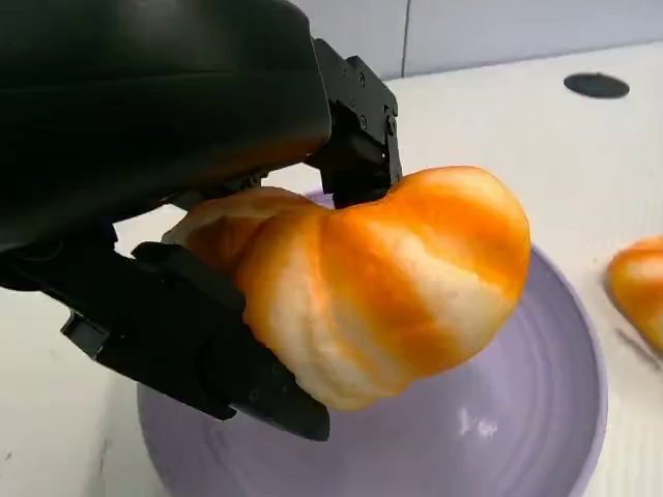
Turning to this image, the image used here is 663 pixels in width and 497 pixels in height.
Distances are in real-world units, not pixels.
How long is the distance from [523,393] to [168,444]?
0.146 meters

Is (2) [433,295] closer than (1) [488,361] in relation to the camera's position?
Yes

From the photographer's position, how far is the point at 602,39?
16.31 inches

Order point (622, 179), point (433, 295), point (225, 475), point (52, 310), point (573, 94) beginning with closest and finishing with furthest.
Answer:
1. point (433, 295)
2. point (225, 475)
3. point (52, 310)
4. point (622, 179)
5. point (573, 94)

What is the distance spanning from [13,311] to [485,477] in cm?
25.6

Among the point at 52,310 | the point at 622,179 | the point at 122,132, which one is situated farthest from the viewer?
the point at 622,179

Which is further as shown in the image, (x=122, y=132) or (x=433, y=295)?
(x=433, y=295)

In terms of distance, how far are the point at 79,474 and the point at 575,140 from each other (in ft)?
1.217

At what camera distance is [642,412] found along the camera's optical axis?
172mm

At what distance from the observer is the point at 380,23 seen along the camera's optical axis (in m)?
0.369

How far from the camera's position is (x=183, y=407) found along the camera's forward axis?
0.168 m

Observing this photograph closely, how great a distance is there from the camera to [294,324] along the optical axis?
0.094m

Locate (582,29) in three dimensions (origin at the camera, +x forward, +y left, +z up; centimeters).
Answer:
(40.3, -24.5, 22.2)

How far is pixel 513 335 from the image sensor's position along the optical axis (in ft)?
0.630

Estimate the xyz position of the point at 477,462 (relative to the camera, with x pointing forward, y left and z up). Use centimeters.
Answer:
(15.7, -5.4, -8.3)

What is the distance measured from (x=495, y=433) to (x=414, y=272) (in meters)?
0.112

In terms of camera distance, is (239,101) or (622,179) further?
(622,179)

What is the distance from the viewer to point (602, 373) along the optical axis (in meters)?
0.158

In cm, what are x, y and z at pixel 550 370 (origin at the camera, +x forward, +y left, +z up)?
(17.4, -9.2, -5.2)

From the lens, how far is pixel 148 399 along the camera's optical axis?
16.4 cm

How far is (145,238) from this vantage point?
0.266 metres

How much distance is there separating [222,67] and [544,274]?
180 mm

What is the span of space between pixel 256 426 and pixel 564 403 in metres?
0.126
